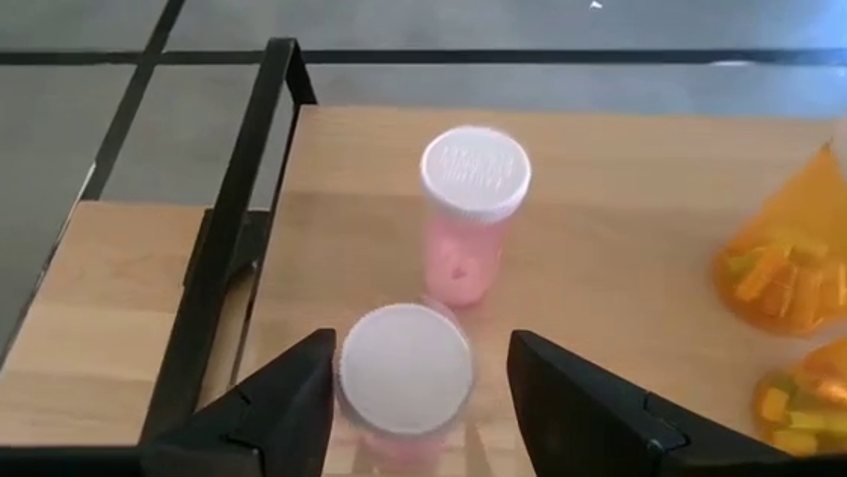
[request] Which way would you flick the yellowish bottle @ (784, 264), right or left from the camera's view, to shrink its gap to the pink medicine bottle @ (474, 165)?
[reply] left
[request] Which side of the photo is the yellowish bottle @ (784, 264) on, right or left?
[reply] right
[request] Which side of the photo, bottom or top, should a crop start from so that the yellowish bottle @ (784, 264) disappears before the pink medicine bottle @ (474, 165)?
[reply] bottom
